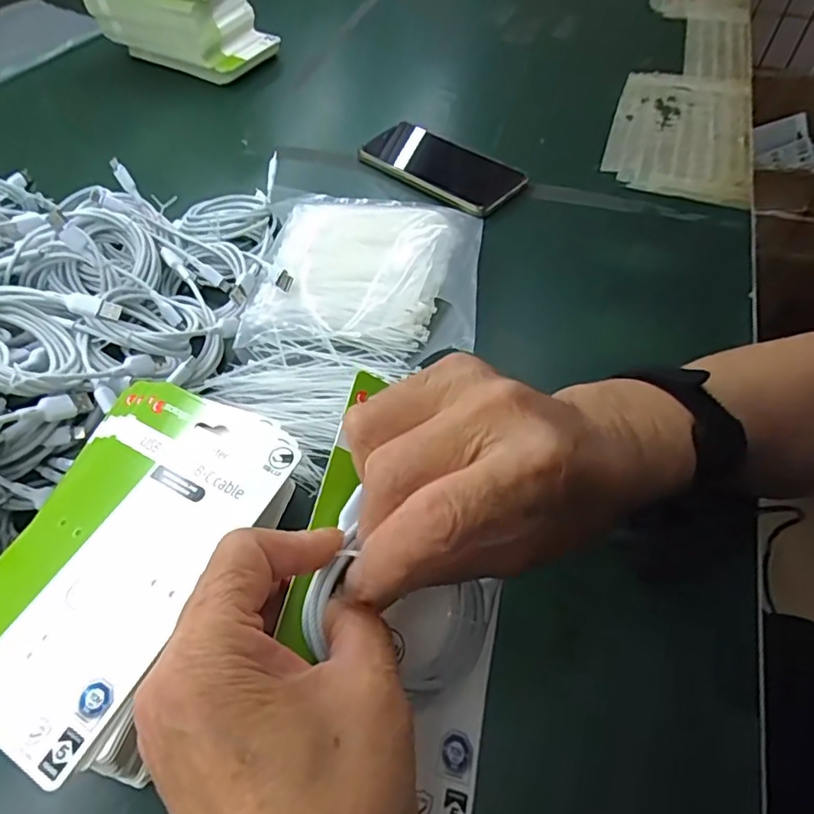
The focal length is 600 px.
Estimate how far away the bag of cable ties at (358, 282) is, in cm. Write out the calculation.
Opposite edges: (242, 313), (476, 313)
Physical size ≈ 19.6 cm
Size in the image = 476 - 242 = 234 px
Distance from the camera = focal length · physical size / size in the image = 600 · 19.6 / 234 = 50.3 cm
